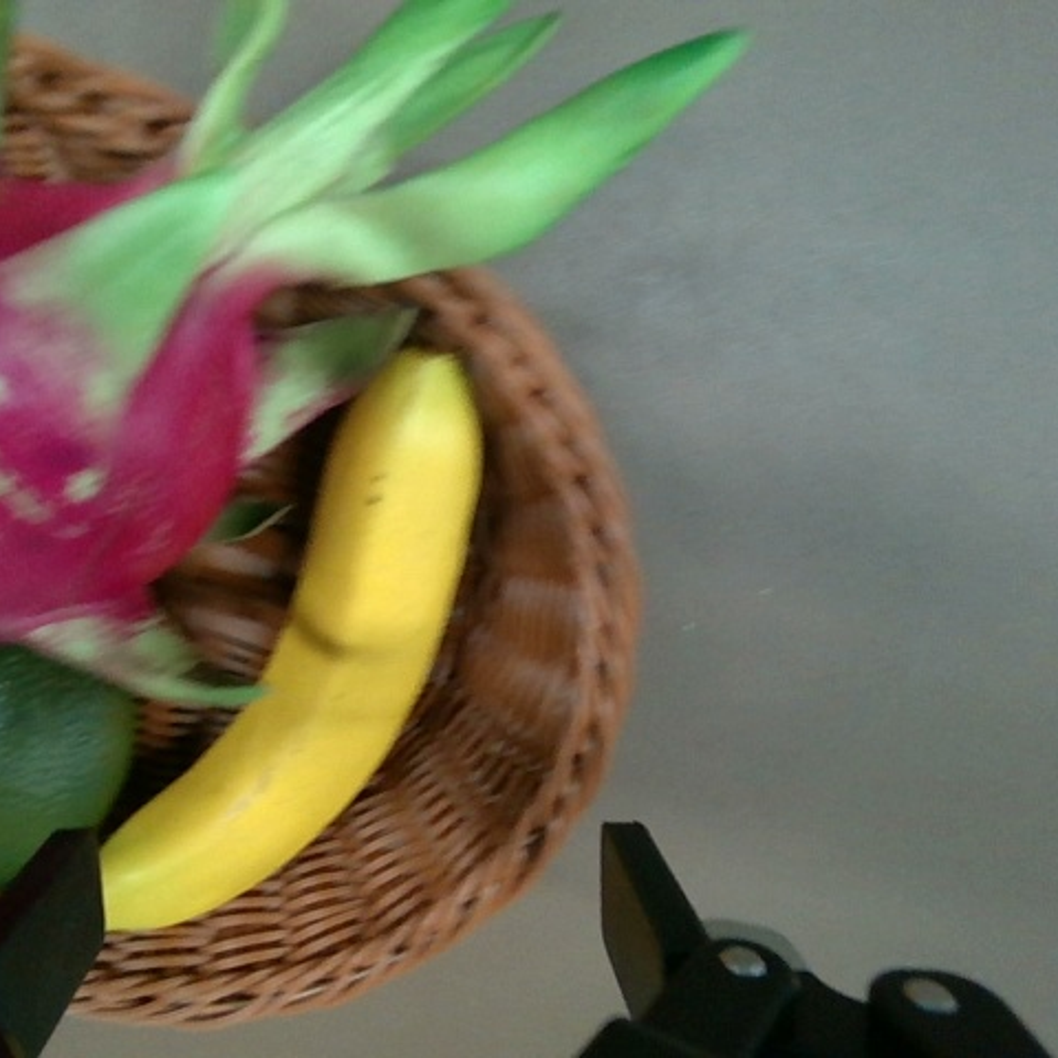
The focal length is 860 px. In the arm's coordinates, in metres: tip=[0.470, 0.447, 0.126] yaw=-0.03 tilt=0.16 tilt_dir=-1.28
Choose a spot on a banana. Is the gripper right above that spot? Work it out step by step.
Banana: at (349, 662)
Going straight down, the gripper lands at: (352, 684)
Offset right in the picture ~ 0.000 m
Offset up in the picture ~ 0.007 m
Picture right, in the arm's axes = (cos(yaw), sin(yaw)) = (cos(-0.03), sin(-0.03)) = (1.000, -0.030)
Picture up, in the arm's axes = (-sin(yaw), cos(yaw)) = (0.030, 1.000)
Move = offset right * picture right + offset up * picture up = 0.000 * (1.000, -0.030) + 0.007 * (0.030, 1.000) = (0.000, 0.007) m
Goal = tip + move = (0.470, 0.447) + (0.000, 0.007) = (0.470, 0.454) m
Length of the move = sqrt(0.000**2 + 0.007**2) = 0.007 m
Lined up (within 0.02 m)? 0.007 < 0.02, so yes
